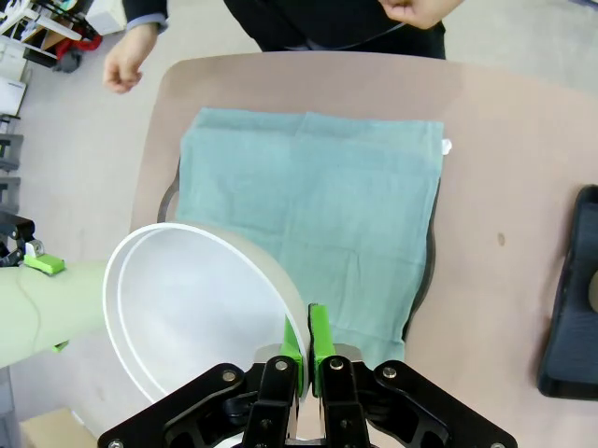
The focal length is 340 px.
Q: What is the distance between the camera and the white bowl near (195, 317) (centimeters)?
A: Around 17.6cm.
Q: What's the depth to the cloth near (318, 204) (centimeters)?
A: 46.3cm, roughly.
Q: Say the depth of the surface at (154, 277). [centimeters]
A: Looks like 16.5cm.
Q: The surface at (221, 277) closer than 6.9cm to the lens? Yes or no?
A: no
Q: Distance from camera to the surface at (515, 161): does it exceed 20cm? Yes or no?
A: yes
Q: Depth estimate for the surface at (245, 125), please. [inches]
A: The surface at (245, 125) sits about 19.8in away.
